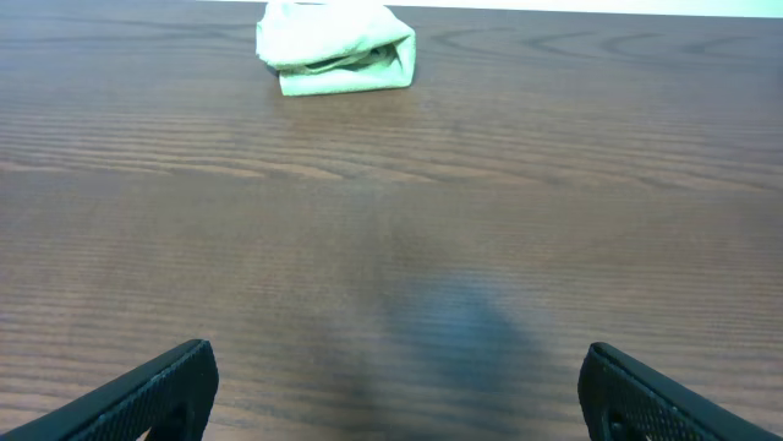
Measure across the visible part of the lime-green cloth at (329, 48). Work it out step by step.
Actual size ≈ 14.5 cm
Edges: (257, 48), (415, 48)
Size in the image = 415 − 257 = 158 px
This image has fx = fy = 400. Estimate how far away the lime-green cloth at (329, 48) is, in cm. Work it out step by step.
Depth = focal length × actual size / size in the image = 400 × 14.5 / 158 = 36.7 cm
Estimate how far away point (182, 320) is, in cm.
23.2
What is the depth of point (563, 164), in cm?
33.1
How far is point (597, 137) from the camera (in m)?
0.358
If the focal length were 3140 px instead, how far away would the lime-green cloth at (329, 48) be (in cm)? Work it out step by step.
Depth = focal length × actual size / size in the image = 3140 × 14.5 / 158 = 288.2 cm
